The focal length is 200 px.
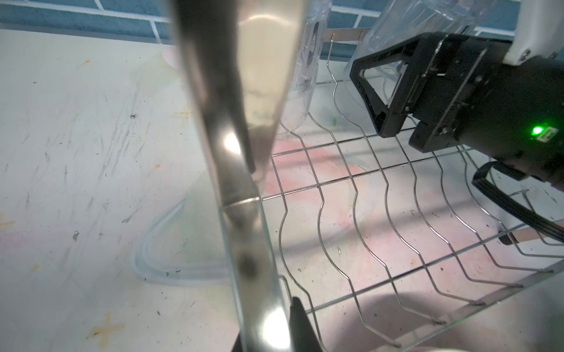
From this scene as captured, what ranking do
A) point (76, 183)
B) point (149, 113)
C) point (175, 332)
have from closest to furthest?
1. point (175, 332)
2. point (76, 183)
3. point (149, 113)

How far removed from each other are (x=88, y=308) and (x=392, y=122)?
10.89 inches

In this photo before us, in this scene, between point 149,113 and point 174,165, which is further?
point 149,113

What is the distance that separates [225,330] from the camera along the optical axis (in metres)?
0.17

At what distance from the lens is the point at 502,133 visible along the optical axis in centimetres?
10.2

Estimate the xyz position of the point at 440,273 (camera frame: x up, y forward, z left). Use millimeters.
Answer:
(-82, 214, -180)

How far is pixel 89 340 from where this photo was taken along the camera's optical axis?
157 millimetres

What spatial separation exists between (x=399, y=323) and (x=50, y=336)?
30.1cm

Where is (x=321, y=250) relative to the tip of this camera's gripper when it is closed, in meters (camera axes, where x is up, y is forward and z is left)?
(-0.006, 0.112, -0.050)

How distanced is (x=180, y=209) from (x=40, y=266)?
4.68 inches

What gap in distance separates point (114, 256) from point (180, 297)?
71 mm

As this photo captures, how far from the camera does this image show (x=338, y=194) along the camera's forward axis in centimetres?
22.9

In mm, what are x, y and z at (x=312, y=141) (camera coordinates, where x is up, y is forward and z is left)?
(59, 251, -49)

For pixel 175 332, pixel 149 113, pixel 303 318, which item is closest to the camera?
pixel 303 318

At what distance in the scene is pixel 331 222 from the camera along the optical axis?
0.22m

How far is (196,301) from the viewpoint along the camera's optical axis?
177mm

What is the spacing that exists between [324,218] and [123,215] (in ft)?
0.67

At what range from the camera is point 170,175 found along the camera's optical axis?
217 mm

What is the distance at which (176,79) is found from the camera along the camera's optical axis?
0.875ft

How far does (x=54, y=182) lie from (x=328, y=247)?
28.6cm

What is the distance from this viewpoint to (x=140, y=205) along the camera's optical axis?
0.659 ft

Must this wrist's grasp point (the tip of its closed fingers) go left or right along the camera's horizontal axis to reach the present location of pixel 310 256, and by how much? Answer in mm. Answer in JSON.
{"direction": "right", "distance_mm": 37}

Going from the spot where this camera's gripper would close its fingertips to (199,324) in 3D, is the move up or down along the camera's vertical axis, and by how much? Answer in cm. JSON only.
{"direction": "down", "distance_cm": 5.6}

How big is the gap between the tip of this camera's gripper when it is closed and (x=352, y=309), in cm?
13.3

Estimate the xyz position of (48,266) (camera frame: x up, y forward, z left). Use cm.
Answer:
(-6.0, 17.2, 19.8)

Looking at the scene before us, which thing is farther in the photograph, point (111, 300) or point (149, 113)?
point (149, 113)

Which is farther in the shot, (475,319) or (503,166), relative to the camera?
(475,319)
